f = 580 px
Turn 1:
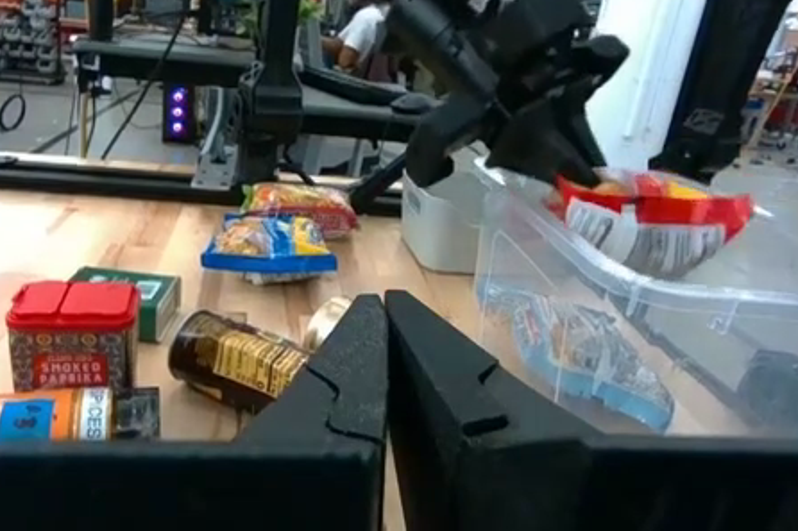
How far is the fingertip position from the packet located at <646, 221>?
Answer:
About 28.8 cm.
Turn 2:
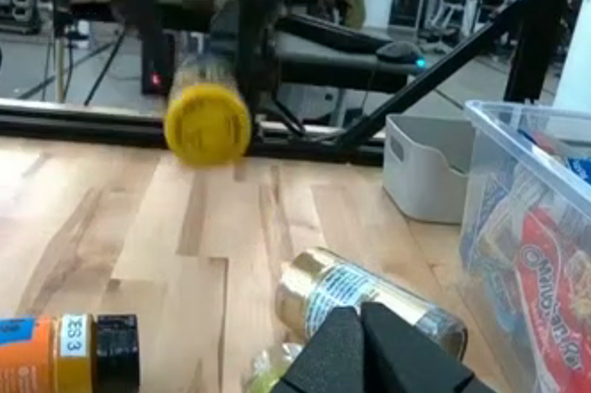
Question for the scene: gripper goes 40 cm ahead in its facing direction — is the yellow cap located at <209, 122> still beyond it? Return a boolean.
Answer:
false
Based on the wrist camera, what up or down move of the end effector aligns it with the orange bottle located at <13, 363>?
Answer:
That's 10.1 cm down, gripper frame.
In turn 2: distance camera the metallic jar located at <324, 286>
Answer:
It's 36.0 cm away.
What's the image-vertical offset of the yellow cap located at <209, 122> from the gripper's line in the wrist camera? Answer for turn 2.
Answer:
Estimate: 0.2 cm up.
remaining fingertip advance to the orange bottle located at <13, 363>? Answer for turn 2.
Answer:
That'd be 14.2 cm.
